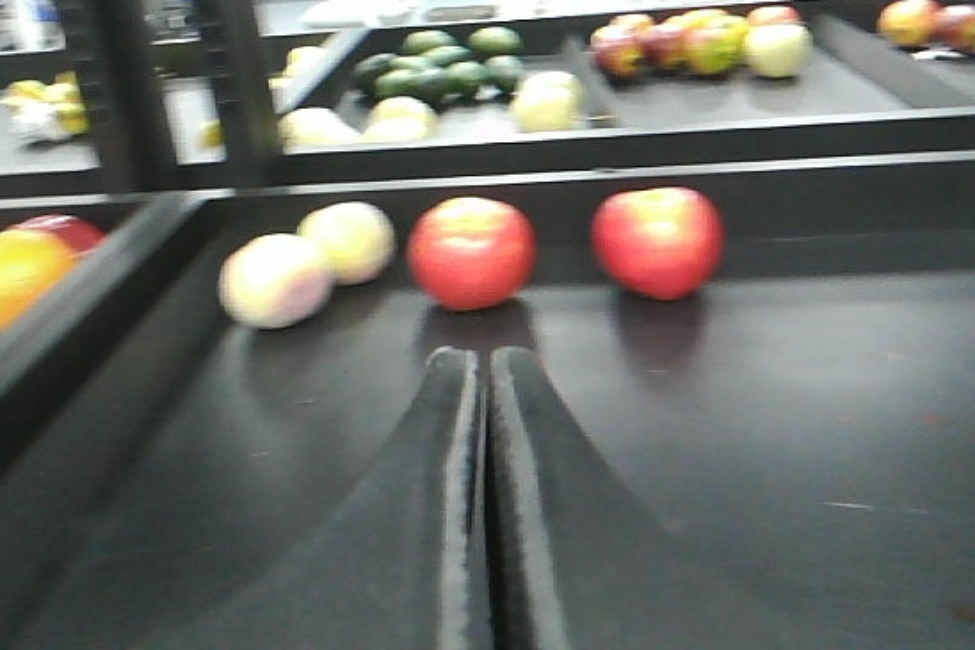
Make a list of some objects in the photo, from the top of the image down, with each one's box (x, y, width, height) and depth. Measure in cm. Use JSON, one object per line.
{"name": "red apple", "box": [745, 5, 59, 22], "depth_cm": 145.0}
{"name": "red apple", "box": [608, 12, 47, 22], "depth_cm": 147.3}
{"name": "red apple", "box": [637, 20, 50, 51], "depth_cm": 137.7}
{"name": "red apple", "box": [744, 23, 67, 55], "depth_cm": 129.4}
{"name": "red apple", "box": [591, 25, 55, 53], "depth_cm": 134.9}
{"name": "green avocado", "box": [468, 27, 55, 30], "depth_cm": 151.7}
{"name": "green avocado", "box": [400, 28, 57, 27], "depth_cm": 153.3}
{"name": "green avocado", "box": [422, 45, 51, 23], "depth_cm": 144.0}
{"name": "green avocado", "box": [352, 53, 43, 43], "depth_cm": 135.8}
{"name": "green avocado", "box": [484, 55, 41, 39], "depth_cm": 133.1}
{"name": "green avocado", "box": [445, 61, 44, 39], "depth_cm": 132.6}
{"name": "red apple", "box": [591, 187, 133, 114], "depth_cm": 69.0}
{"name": "red apple", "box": [407, 196, 129, 116], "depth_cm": 69.8}
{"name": "yellow fruit", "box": [297, 201, 98, 84], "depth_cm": 78.1}
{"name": "red apple", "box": [11, 214, 94, 42], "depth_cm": 83.0}

